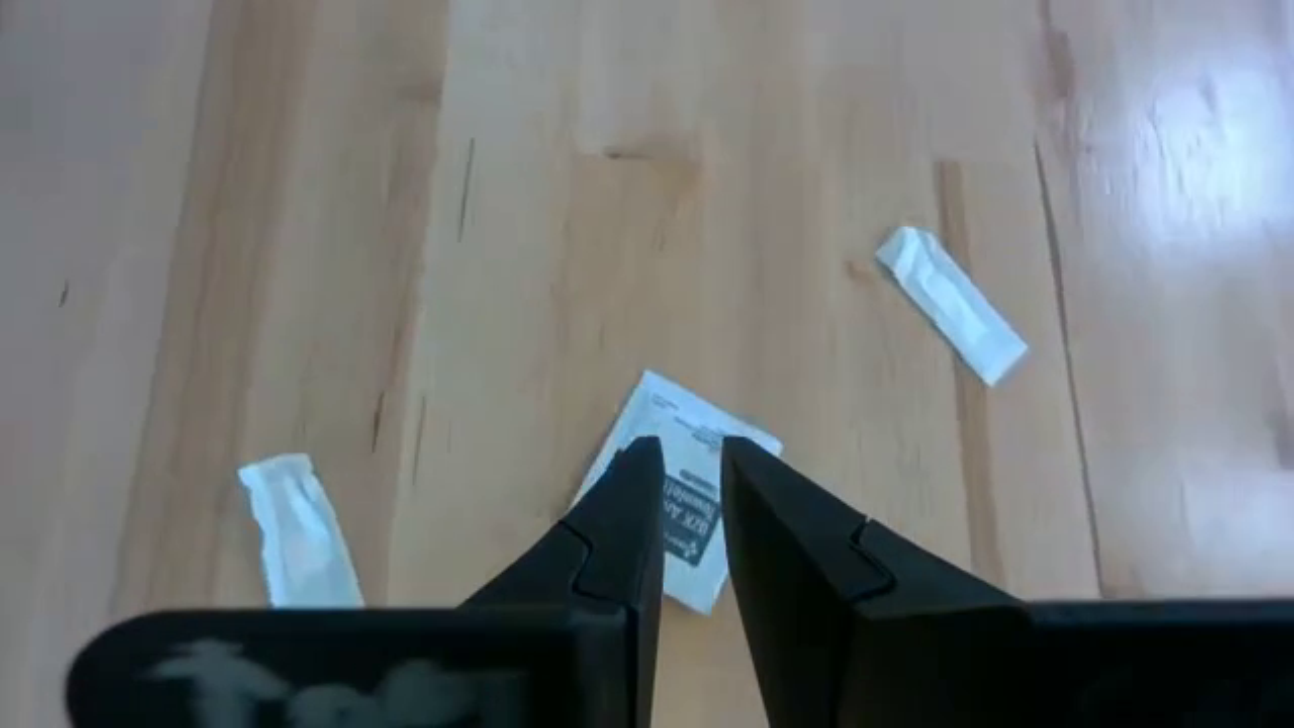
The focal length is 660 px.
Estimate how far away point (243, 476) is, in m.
0.182
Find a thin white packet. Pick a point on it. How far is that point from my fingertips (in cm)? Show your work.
Where the fingertips would meet: pixel (709, 475), depth: about 10.9 cm
Thin white packet: pixel (308, 565), depth: about 17.9 cm
Forward = object depth - fingertip depth = 17.9 - 10.9 = 7.0 cm
Right of the fingertips: about -10.3 cm
Down from the fingertips: about 3.7 cm
Distance = sqrt(forward^2 + right^2 + down^2) = sqrt(7.0^2 + (-10.3)^2 + 3.7^2) = 13.0 cm
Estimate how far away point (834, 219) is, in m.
0.230
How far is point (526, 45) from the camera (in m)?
0.229
